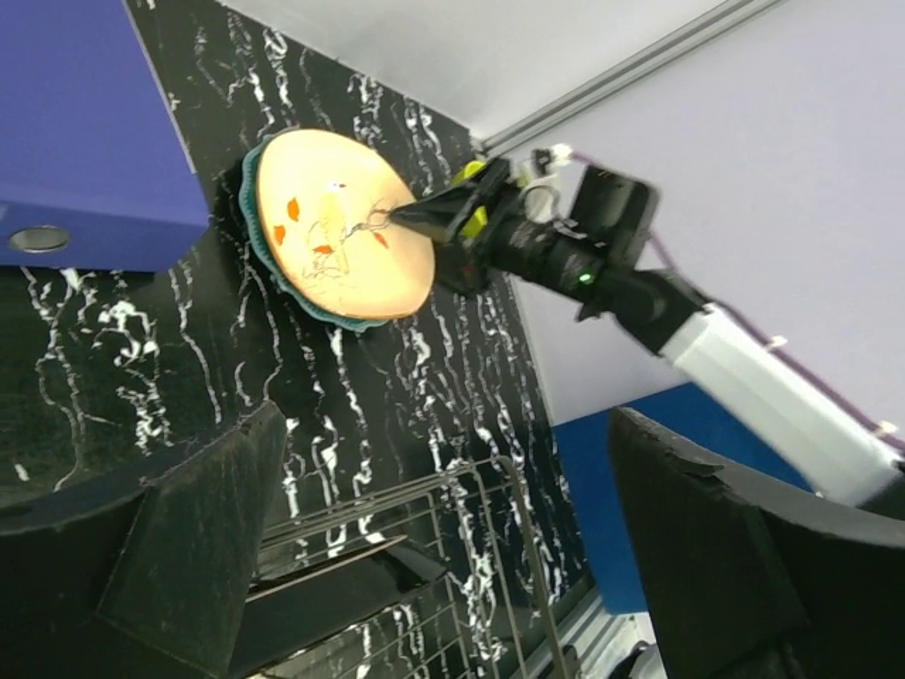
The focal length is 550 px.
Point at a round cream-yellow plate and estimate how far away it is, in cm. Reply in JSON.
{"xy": [328, 191], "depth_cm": 54.2}
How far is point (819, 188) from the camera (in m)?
0.70
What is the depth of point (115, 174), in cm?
32.1
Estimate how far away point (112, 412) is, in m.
0.35
